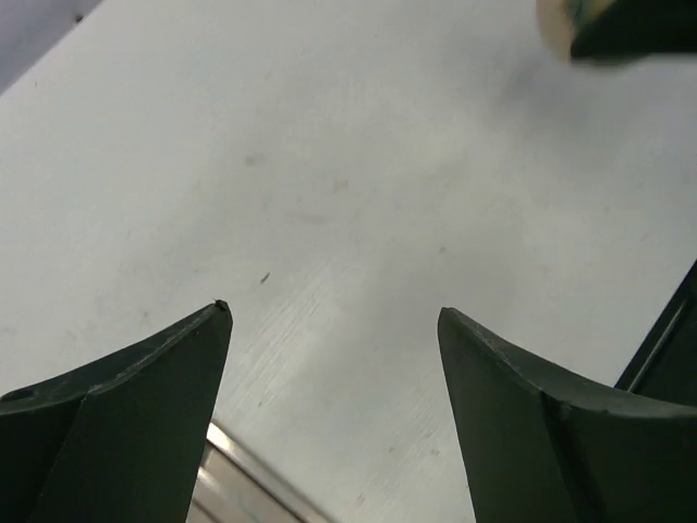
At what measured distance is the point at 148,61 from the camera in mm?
472

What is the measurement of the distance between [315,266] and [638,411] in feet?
1.262

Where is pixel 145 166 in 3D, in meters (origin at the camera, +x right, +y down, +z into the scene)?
(-0.212, -0.106, 0.450)

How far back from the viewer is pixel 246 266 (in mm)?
435

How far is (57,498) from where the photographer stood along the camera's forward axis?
6.7cm

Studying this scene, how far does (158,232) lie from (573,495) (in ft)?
1.454

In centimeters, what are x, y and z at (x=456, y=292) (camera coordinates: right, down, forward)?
(11.3, 2.7, 43.8)

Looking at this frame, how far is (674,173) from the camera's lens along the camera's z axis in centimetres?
46.9

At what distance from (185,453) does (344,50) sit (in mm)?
474

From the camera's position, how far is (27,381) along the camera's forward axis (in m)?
0.408

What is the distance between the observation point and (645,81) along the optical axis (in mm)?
488

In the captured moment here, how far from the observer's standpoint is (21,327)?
0.416 meters

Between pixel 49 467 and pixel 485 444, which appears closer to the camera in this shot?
pixel 49 467

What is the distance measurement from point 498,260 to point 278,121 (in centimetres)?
27.8

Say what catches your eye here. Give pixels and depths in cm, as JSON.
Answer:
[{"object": "table", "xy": [327, 162], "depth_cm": 45.8}]

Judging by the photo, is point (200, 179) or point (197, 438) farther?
point (200, 179)

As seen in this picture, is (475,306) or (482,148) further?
(482,148)

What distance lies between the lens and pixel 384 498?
0.401 metres
